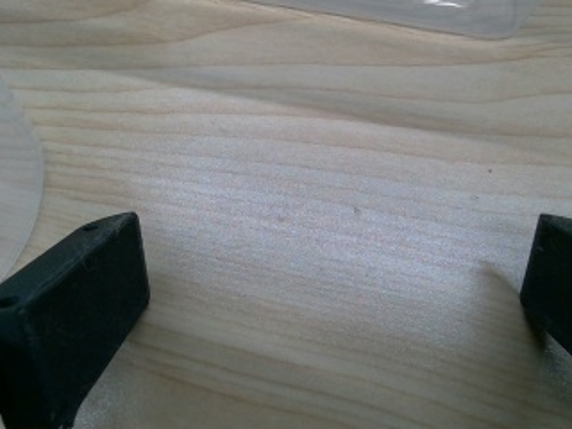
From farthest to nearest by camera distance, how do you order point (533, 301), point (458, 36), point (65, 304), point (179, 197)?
point (458, 36) > point (179, 197) > point (533, 301) > point (65, 304)

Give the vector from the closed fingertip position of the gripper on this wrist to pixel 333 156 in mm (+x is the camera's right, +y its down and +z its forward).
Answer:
(1, -23, 1)

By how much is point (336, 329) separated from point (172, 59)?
102mm

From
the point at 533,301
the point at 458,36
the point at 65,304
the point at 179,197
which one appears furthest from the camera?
the point at 458,36

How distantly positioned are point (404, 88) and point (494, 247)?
0.186ft

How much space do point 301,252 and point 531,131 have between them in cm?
8.0

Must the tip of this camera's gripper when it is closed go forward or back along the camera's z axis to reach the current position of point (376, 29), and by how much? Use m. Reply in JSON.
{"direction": "forward", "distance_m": 0.023}

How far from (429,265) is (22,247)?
107 millimetres

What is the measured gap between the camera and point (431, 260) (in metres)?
0.099

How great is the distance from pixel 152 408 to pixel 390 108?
0.104m

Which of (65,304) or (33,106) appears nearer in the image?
(65,304)

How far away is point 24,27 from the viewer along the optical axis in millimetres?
140

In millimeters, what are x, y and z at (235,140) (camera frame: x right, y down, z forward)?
(-15, -22, 117)

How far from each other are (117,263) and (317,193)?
0.055 m

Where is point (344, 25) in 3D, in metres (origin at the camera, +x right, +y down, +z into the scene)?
(0.021, -0.067, 0.136)

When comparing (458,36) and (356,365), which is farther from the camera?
(458,36)

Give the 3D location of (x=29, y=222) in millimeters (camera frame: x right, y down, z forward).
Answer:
(-70, 2, 108)

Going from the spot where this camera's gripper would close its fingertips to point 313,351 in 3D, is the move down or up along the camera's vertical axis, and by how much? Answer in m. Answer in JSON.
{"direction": "down", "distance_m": 0.026}

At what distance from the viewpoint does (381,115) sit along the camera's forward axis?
0.390 feet

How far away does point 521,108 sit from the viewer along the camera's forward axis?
11.8 cm

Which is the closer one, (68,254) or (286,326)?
(68,254)

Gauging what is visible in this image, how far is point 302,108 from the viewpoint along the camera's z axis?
121 millimetres

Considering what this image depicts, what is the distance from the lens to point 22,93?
5.01 inches

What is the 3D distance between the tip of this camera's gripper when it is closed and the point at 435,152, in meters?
0.040

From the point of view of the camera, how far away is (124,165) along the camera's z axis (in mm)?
115

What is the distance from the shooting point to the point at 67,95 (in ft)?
0.414

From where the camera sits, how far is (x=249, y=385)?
8.9 centimetres
